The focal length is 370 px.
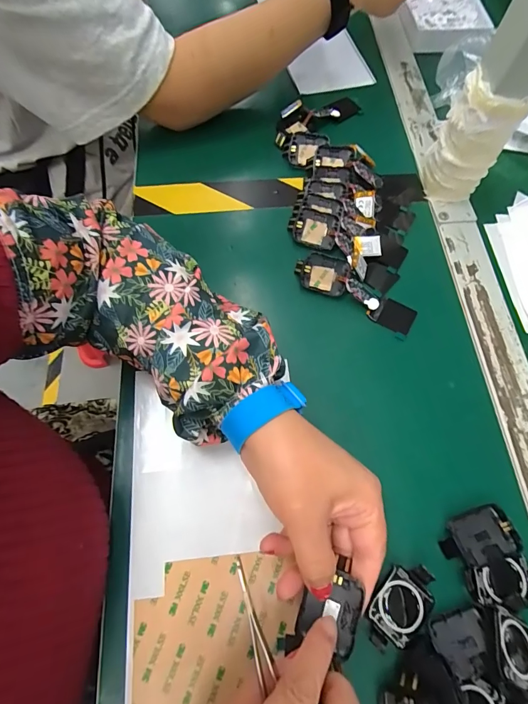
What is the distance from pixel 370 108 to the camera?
0.43m

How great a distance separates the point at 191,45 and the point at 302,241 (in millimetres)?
206

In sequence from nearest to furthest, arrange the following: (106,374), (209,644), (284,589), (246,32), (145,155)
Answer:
1. (284,589)
2. (209,644)
3. (246,32)
4. (145,155)
5. (106,374)

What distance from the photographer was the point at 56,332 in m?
0.23

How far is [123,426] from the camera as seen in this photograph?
299mm

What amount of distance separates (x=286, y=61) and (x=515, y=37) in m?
0.23

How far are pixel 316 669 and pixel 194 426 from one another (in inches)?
5.53

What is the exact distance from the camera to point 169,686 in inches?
9.04

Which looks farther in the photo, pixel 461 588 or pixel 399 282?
pixel 399 282

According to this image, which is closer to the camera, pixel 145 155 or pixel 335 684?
pixel 335 684

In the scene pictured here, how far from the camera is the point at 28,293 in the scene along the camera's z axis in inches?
8.30

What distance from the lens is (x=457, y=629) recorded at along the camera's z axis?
239 mm

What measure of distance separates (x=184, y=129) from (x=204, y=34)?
0.289ft

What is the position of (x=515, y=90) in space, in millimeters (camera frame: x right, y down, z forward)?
(193, -201, 285)

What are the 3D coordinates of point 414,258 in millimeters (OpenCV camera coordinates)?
(143, -89, 353)

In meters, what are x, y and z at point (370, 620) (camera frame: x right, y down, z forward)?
(0.069, 0.175, 0.241)

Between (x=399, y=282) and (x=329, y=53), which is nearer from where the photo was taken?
(x=399, y=282)

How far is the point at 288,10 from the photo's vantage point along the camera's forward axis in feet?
1.17

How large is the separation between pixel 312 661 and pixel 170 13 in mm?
825

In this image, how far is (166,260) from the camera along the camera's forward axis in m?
0.26

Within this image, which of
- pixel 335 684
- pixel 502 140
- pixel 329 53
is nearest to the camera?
pixel 335 684

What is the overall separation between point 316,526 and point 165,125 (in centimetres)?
41.3

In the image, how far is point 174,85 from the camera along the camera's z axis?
0.36 metres
